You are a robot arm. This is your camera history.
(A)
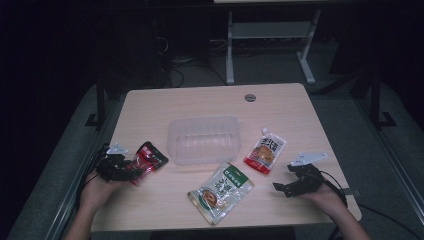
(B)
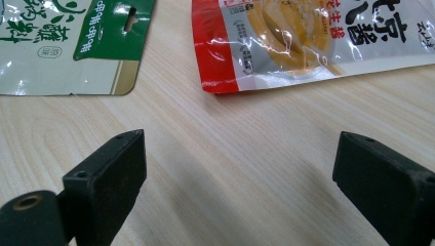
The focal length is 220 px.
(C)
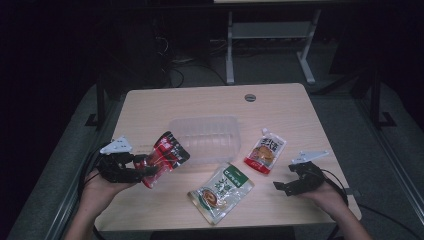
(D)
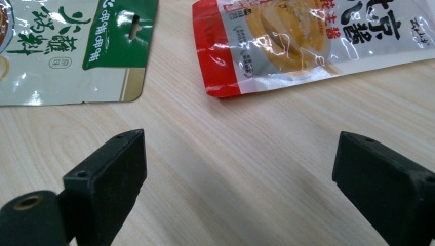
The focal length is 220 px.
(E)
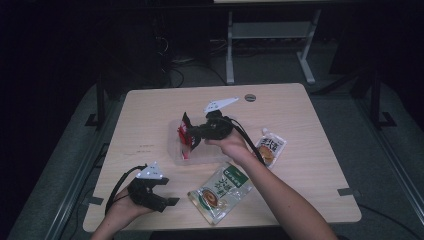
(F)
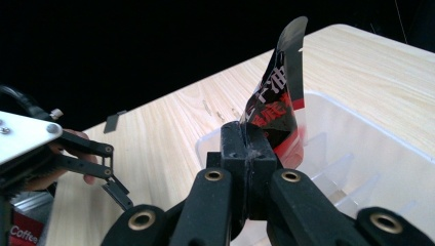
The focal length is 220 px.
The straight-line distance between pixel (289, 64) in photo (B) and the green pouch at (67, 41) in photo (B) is 0.157 m.
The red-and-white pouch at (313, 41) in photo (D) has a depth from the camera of 0.140 m.
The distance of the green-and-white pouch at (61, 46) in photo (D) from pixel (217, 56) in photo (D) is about 0.127 m.
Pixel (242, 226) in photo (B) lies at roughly 0.104 m from the camera.
